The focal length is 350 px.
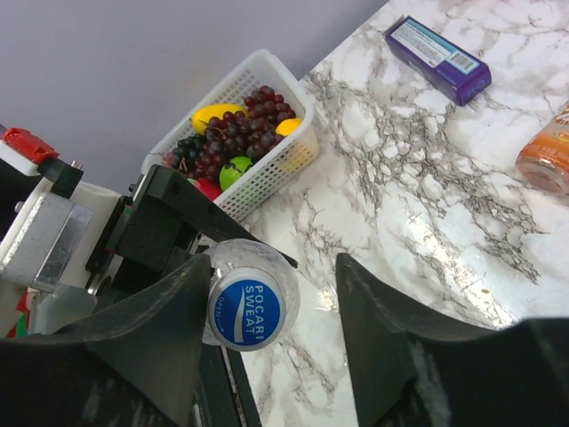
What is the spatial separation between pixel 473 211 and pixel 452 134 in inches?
4.77

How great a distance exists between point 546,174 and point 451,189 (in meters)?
0.109

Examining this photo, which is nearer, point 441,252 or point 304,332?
point 441,252

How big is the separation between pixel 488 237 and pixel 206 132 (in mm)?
458

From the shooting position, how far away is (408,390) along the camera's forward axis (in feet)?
0.200

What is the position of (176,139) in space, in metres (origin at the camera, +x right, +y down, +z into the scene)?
(-0.225, -0.155, 0.711)

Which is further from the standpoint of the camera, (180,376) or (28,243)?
(28,243)

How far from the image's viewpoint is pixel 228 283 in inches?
5.14

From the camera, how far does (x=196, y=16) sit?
1.974 ft

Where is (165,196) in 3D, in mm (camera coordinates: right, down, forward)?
(-73, -12, 211)

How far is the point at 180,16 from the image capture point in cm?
59.3

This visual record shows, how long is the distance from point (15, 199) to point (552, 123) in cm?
47.4

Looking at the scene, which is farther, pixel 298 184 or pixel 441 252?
pixel 298 184

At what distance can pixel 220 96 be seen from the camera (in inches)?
26.87

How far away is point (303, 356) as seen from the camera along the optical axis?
47.1cm

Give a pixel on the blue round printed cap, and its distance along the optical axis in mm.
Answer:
(246, 310), 131 mm

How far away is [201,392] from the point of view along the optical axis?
53.9 cm

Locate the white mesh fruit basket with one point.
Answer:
[267,169]

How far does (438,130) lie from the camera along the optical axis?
1.626ft
